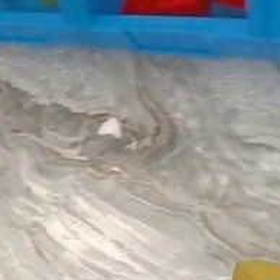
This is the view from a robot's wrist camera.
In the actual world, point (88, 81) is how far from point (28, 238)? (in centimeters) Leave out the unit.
14.4
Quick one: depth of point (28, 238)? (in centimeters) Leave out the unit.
45.1
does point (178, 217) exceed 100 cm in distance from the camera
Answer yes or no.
no
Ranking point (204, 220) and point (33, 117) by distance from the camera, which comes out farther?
point (33, 117)
